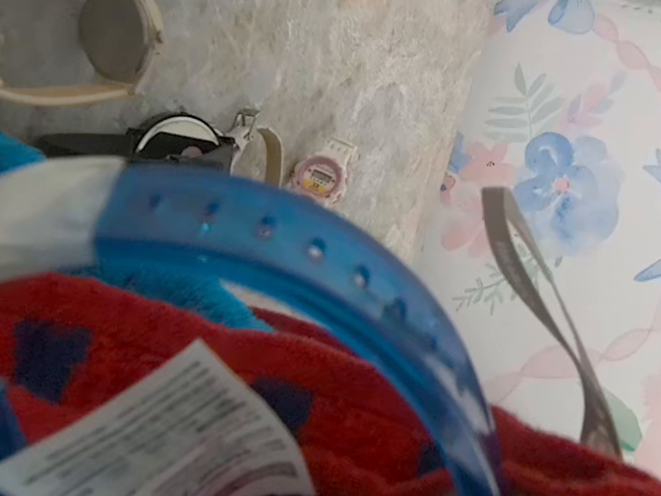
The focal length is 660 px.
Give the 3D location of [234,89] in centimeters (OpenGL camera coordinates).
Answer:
(-4.4, 7.5, -33.9)

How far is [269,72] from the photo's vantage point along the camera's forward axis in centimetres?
36.1

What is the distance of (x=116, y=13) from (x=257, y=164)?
0.143 m

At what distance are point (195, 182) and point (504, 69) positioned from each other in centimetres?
77.5

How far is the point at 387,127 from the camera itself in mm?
534

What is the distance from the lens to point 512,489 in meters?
0.091

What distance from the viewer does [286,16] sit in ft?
1.175

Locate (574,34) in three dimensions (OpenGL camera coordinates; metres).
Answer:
(0.308, 0.252, -0.770)

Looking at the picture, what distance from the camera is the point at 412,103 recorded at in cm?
57.4

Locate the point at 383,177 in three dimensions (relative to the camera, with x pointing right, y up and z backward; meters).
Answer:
(0.047, 0.057, -0.560)

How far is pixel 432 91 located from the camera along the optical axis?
61.5 centimetres

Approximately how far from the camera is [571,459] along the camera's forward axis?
3.59 inches

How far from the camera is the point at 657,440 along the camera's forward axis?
26.83 inches

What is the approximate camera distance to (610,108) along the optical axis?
74.4 centimetres
